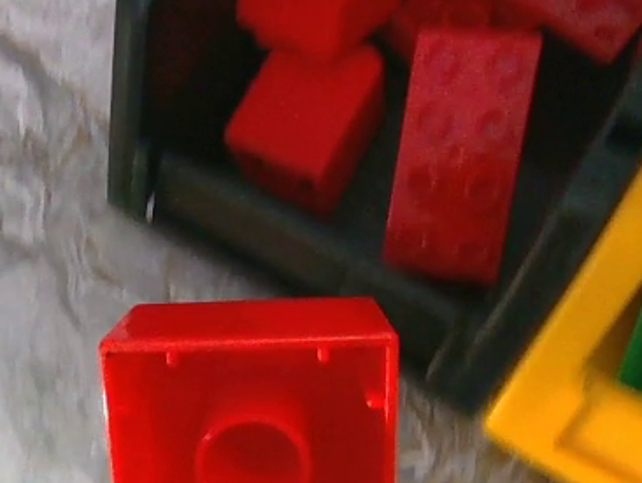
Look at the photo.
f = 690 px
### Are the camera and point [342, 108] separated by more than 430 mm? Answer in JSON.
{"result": false}

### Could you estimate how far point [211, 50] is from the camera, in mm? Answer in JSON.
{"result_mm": 194}

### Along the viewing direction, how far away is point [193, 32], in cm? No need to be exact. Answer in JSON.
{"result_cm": 18}

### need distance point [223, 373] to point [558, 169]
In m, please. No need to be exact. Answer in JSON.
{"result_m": 0.17}

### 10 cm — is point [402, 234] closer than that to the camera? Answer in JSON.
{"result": false}

